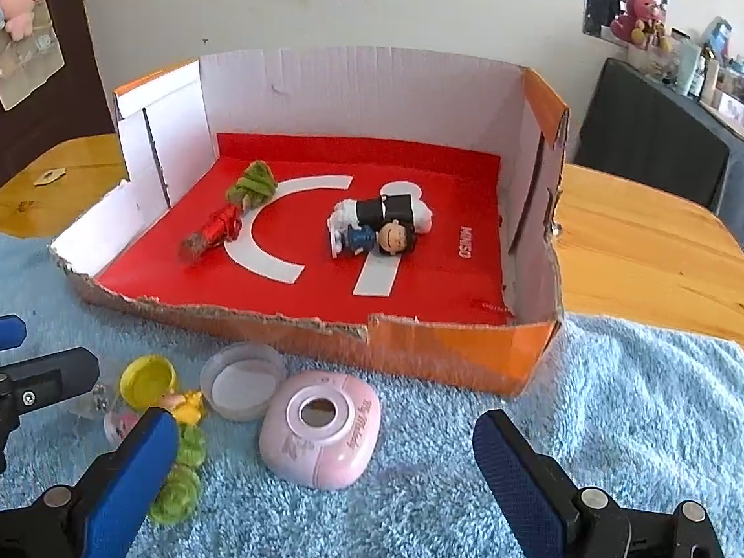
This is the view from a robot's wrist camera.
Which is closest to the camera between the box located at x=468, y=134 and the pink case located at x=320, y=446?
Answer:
the pink case
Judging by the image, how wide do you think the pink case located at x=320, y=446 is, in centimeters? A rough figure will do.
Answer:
4 cm
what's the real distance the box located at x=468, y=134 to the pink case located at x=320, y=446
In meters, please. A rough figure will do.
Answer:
0.26 m
